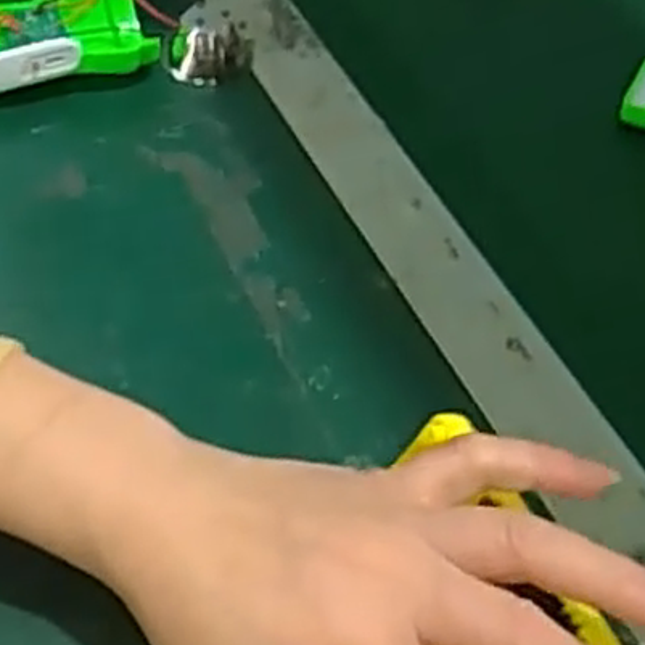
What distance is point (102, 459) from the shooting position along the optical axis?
31.4 cm

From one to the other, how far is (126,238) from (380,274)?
0.105 meters

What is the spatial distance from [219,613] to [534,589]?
0.083 meters

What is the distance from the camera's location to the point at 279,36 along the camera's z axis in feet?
1.824

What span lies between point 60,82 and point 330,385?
193mm

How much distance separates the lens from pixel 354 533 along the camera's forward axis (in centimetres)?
31.3

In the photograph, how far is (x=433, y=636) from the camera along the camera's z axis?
301 mm

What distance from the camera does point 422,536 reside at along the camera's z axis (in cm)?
31.3

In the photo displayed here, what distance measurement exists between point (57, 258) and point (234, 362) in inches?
3.58

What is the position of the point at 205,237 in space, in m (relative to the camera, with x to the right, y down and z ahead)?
(-0.049, -0.035, 0.468)

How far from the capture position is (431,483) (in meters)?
0.333

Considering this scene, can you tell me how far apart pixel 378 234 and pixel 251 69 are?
116mm

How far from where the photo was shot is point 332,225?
18.81 inches

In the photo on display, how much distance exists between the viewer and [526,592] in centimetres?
31.1

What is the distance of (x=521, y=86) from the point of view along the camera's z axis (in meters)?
0.718

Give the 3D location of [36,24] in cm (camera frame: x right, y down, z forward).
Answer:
(-13.0, -13.6, 50.2)

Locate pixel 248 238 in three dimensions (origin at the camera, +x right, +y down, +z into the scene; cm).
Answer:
(-3.1, -3.5, 47.1)
